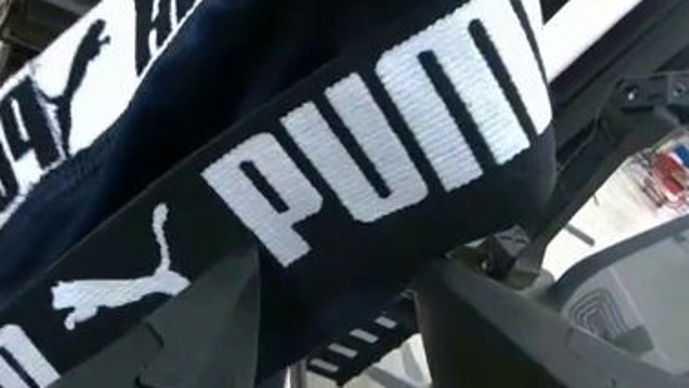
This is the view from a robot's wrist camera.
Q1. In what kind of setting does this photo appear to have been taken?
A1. A cluttered indoor space

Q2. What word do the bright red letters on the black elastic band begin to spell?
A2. The letters on the black band are white rather than red, and they begin to spell "PUMA".

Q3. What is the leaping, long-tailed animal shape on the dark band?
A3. It is a leaping cat logo woven into the band.

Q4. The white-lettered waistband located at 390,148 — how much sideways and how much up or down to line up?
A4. Right: 0.7 cm and up: 2.6 cm

